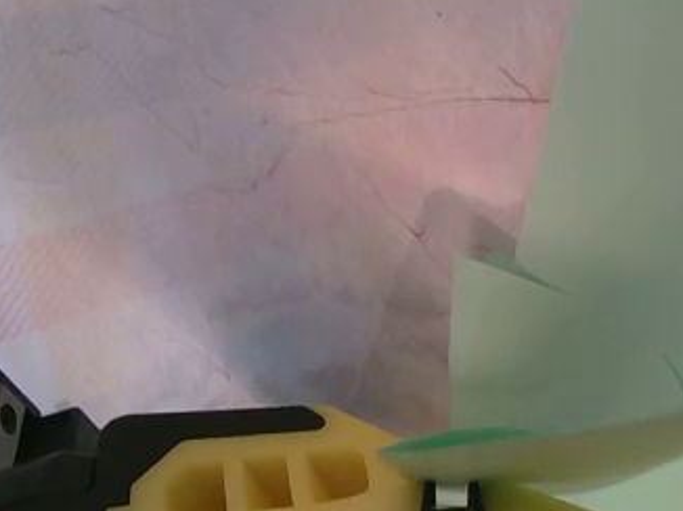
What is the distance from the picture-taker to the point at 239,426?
0.154 m

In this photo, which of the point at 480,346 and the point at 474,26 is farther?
the point at 480,346

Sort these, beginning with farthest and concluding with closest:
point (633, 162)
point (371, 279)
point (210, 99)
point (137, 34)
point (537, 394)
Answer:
point (137, 34) → point (210, 99) → point (371, 279) → point (537, 394) → point (633, 162)

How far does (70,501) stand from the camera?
142 mm

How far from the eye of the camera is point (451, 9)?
0.404 feet

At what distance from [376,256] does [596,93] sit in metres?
0.065

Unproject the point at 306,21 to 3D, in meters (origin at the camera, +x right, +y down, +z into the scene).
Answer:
(-0.006, -0.044, 0.155)

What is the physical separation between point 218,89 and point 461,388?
8.9 cm

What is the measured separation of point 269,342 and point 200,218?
0.038m

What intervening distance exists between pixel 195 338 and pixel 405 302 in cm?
10.9

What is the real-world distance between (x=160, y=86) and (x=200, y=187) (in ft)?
0.091

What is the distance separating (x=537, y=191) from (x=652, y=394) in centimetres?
3.4

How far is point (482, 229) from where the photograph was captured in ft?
0.437

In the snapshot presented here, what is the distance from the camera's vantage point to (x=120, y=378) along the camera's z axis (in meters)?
0.325

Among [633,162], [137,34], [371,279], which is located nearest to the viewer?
[633,162]

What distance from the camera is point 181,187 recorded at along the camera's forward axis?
22.5cm

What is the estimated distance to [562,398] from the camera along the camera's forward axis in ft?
0.426

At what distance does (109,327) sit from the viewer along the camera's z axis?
315mm

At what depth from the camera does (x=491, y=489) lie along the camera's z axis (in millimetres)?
85

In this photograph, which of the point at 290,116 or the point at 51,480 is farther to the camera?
the point at 290,116

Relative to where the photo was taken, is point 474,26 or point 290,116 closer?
point 474,26

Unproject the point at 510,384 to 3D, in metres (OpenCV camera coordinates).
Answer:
(0.029, 0.022, 0.139)

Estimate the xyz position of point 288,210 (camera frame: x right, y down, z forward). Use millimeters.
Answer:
(-11, -10, 183)
